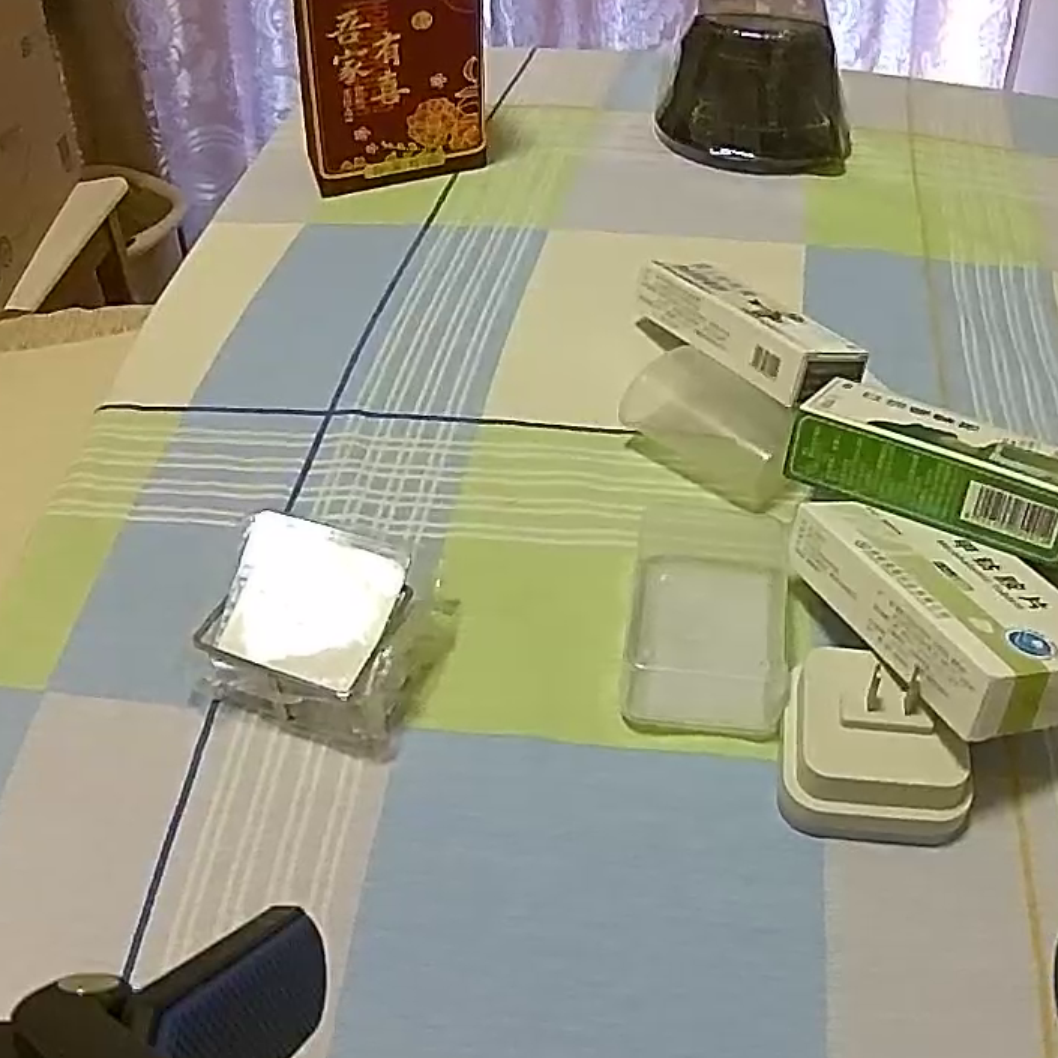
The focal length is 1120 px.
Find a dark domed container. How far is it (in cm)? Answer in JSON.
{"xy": [754, 69], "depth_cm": 62.4}
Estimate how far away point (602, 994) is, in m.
0.33
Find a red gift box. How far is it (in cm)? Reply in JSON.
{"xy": [390, 57], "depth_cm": 56.0}
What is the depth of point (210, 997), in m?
0.11
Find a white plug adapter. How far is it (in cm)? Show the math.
Position in the image: (880, 749)
Opposite edges: (780, 740), (969, 752)
Size in pixels = √((969 − 780)² + (752 − 740)²) = 189 px
Physical size ≈ 6.2 cm
Depth = focal length × physical size / size in pixels = 1120 × 6.2 / 189 = 36.7 cm
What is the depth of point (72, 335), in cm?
96.1
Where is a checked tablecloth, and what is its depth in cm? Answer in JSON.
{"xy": [569, 862], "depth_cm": 35.3}
